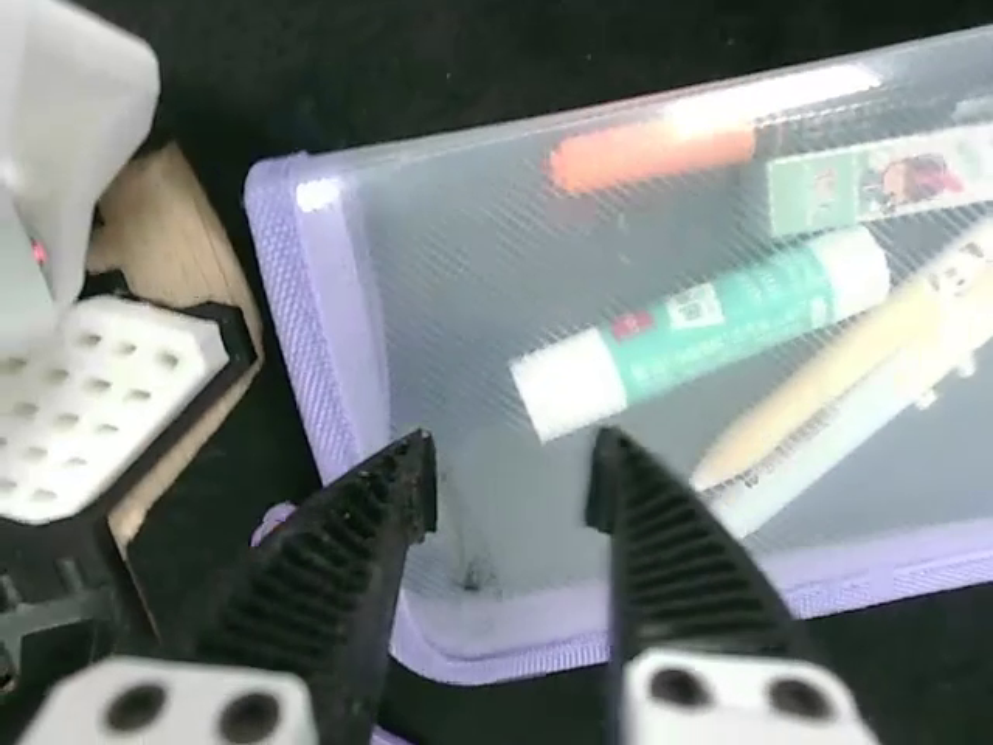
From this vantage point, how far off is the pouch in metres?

Roughly 0.164 m.

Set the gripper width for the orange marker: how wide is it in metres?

0.013 m, roughly.

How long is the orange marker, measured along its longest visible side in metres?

close to 0.046 m

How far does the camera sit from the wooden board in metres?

I'd estimate 0.167 m.

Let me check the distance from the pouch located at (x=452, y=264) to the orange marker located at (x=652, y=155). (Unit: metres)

roughly 0.052 m

